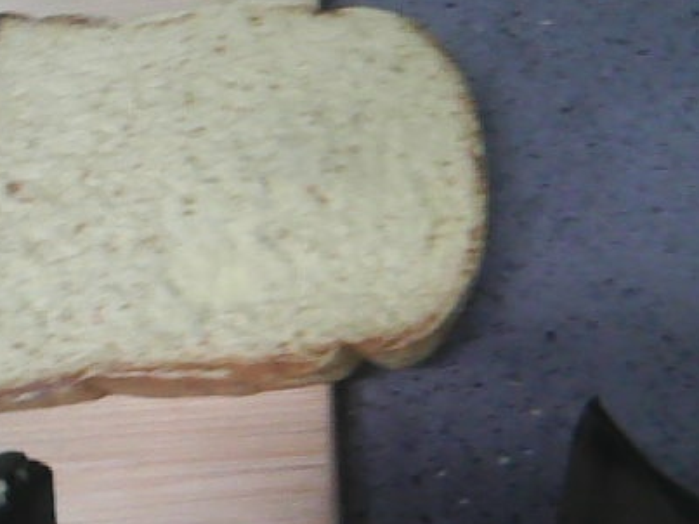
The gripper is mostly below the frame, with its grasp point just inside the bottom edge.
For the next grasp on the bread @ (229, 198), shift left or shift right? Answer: left
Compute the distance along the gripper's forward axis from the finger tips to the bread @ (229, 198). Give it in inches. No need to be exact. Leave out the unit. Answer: 5
